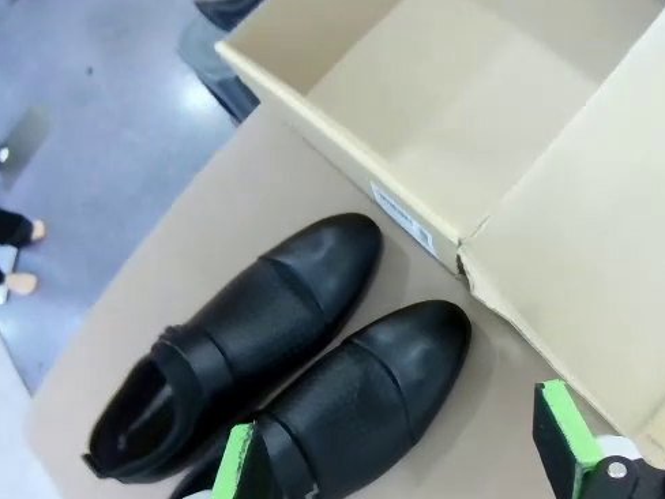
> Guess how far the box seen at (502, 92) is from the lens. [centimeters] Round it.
37 centimeters.
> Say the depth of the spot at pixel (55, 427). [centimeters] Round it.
44 centimeters.
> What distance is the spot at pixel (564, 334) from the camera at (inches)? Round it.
10 inches.
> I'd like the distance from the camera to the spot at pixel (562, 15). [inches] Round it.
15 inches.
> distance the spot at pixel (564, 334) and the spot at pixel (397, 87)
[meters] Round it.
0.24 meters.
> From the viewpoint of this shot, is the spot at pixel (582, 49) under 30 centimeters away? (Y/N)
N.
